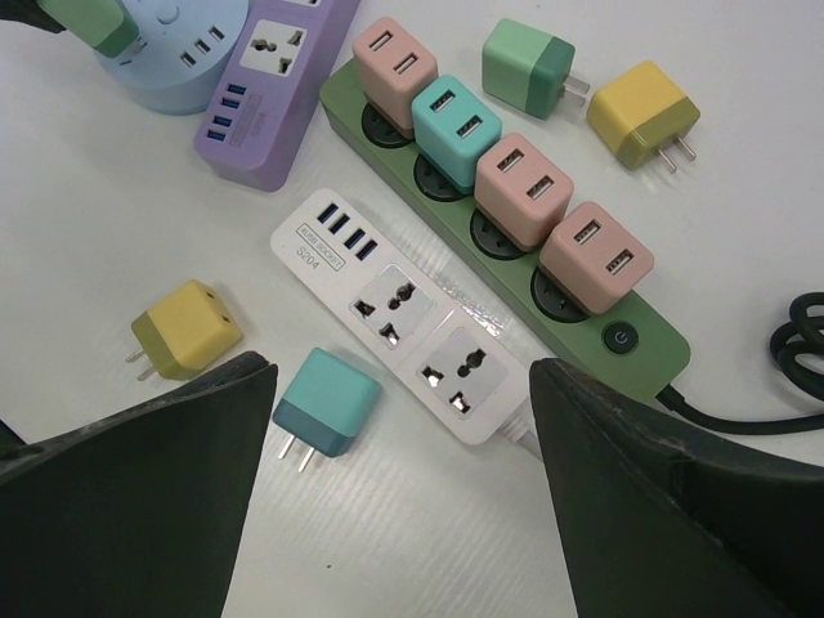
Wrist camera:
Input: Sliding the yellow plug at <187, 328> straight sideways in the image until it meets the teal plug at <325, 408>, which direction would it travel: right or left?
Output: right
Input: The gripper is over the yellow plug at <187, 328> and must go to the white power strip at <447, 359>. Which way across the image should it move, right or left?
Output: right
